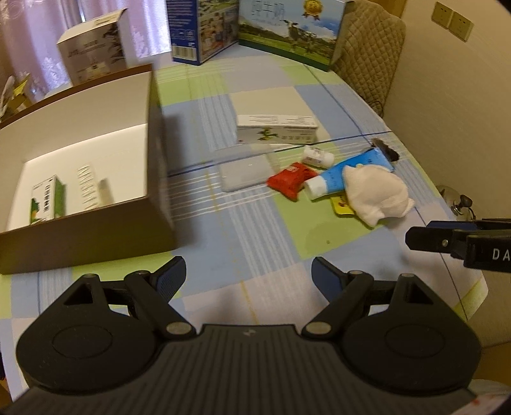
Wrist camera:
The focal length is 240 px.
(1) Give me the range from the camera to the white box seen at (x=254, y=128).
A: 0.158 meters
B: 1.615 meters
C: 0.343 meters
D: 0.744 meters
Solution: C
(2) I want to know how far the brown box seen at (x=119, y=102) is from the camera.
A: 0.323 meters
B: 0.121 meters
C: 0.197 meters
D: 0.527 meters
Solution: A
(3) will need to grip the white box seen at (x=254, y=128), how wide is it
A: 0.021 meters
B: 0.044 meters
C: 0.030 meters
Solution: B
